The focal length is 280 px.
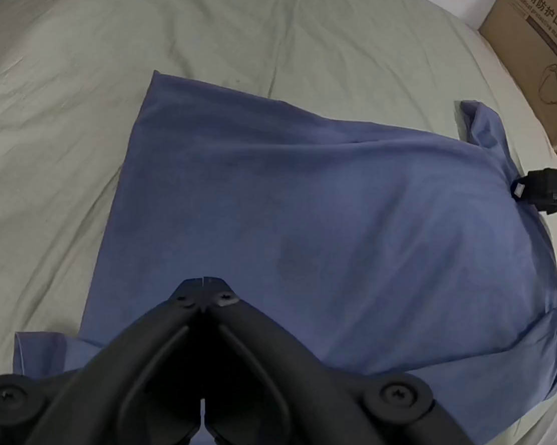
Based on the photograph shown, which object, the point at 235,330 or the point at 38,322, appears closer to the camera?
the point at 235,330

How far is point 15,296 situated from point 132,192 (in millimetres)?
124

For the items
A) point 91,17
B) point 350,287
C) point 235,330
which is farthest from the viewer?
point 91,17

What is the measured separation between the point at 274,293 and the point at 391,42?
48.2 cm

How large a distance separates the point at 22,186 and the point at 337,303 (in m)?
0.271

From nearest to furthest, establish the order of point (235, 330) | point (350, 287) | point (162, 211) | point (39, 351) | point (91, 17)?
point (235, 330), point (39, 351), point (162, 211), point (350, 287), point (91, 17)

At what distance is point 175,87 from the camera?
0.795ft

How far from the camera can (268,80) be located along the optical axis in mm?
290

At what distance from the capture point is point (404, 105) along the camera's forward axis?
35.3cm

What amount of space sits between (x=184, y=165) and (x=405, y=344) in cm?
23.9

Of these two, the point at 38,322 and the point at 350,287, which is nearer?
the point at 38,322

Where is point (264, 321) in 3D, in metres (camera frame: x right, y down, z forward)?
(-0.003, 0.029, 0.081)

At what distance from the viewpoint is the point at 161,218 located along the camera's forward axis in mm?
201

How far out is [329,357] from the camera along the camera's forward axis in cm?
20.0

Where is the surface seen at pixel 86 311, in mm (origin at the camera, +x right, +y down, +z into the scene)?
(-123, 67, 158)

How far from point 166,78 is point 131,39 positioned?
0.308 ft

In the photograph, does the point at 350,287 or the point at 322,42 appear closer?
the point at 350,287

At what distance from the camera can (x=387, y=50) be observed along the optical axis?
1.354 feet

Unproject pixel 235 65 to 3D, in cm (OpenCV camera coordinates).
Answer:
(-4.2, -17.5, 28.4)

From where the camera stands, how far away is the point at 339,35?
0.384 meters

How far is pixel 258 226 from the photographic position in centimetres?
22.5

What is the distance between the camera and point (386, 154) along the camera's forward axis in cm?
28.1

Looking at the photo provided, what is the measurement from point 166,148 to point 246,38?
205 mm
